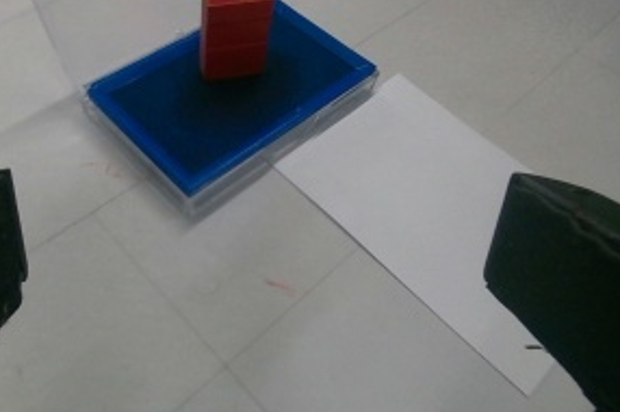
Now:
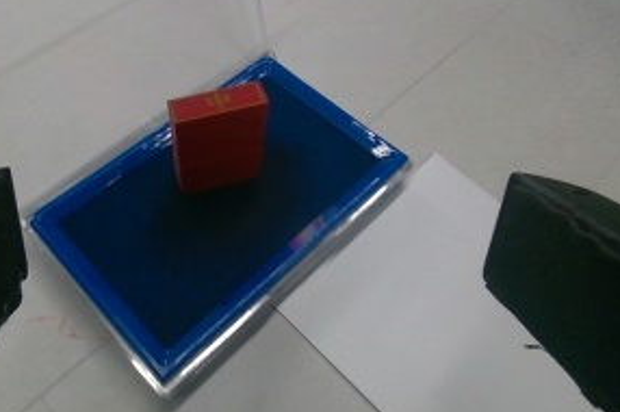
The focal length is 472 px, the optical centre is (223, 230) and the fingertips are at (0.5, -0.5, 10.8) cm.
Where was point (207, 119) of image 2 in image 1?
[230, 7]
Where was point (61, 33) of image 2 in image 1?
out of view
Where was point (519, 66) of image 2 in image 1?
[467, 20]
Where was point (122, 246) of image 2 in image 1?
[159, 110]
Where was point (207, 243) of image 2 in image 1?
[222, 112]
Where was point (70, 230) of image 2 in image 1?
[118, 99]
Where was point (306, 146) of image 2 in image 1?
[299, 56]
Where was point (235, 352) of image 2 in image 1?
[242, 191]
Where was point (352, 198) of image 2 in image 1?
[333, 92]
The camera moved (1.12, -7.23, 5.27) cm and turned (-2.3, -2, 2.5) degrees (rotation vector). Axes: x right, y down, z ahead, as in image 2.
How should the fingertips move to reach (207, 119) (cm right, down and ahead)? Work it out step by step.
Same point in image 1: (230, 7)
Lens distortion: small
Corrected for the turn = (230, 7) rotated by (2.3, 2, -2.5) degrees = (236, -17)
Parallax in y = -17 - 119 = -136 px
Pixels from centre = -17 - 230 = -247 px
Depth = (focal length · move down - pixels from centre · move ahead) / parallax = (472 · (-7.23) - (-247) · 5.27) / (-136) = (-3412.56 - (-1301.69)) / (-136) = -2110.87 / (-136) = 15.5 cm
Right of the camera = (x - centre x) · depth / focal length = (207 - 223) · 15.5 / 472 = -0.5 cm
Down from the camera = (y - centre y) · depth / focal length = (119 - 230) · 15.5 / 472 = -3.6 cm
Offset = (right, down, depth) - fingertips = (-0.5, -3.6, 15.5) - (0.5, -0.5, 10.8) = (-1.0, -3.1, 4.7) cm
Between the fingers? no
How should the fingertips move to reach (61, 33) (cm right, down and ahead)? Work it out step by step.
Same point in image 1: out of view, so can't triangulate
Depth by eye ≈ 18.2 cm
Right of the camera = (x - centre x) · depth / focal length = (61 - 223) · 18.2 / 472 = -6.2 cm
Down from the camera = (y - centre y) · depth / focal length = (33 - 230) · 18.2 / 472 = -7.6 cm
Offset = (right, down, depth) - fingertips = (-6.2, -7.6, 18.2) - (0.5, -0.5, 10.8) = (-6.7, -7.1, 7.4) cm
Between the fingers? no
